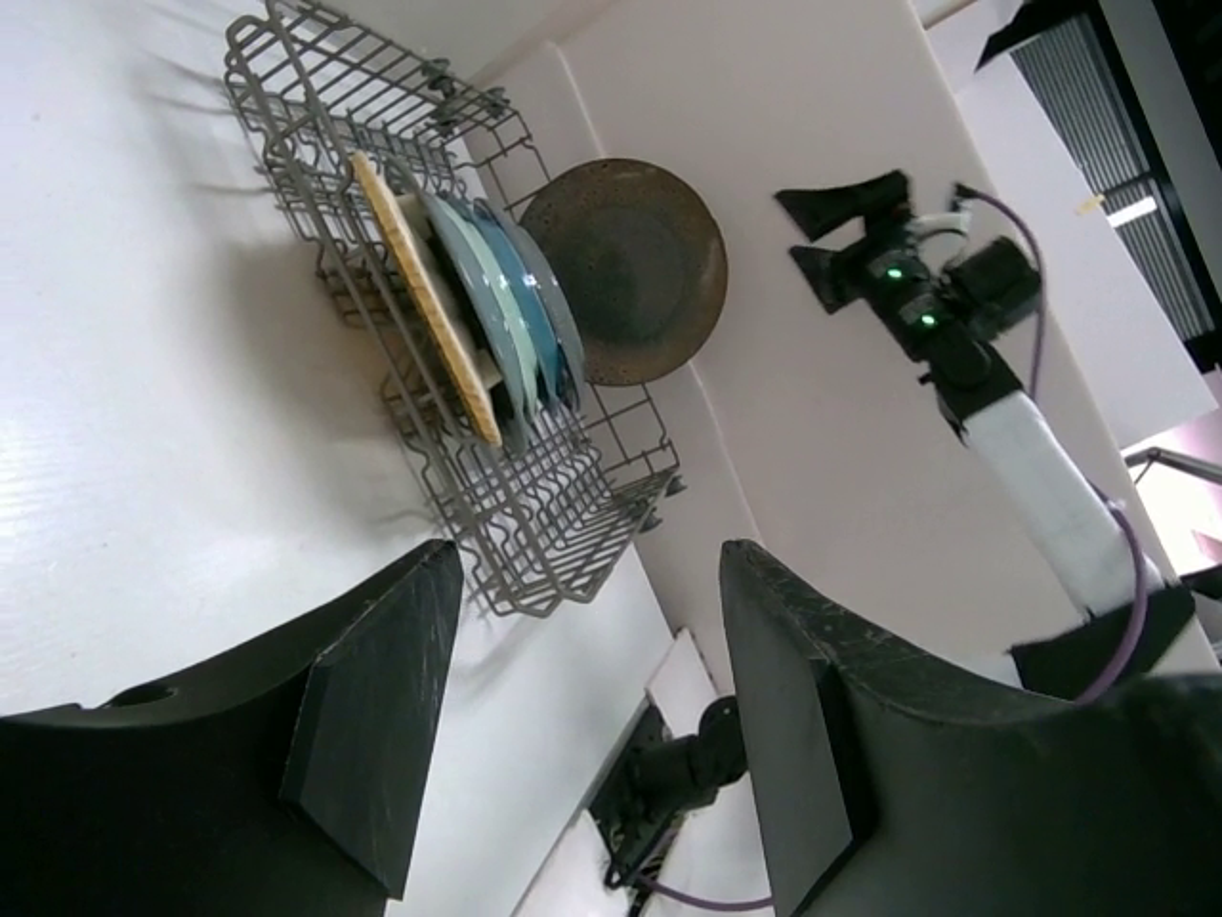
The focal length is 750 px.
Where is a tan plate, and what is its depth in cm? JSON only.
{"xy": [430, 291], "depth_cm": 42.5}
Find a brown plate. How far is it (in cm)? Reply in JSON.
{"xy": [631, 239], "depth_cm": 79.0}
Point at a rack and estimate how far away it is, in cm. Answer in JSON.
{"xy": [596, 469], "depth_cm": 90.5}
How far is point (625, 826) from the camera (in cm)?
62.9
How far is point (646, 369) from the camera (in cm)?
80.4
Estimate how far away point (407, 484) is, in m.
0.544
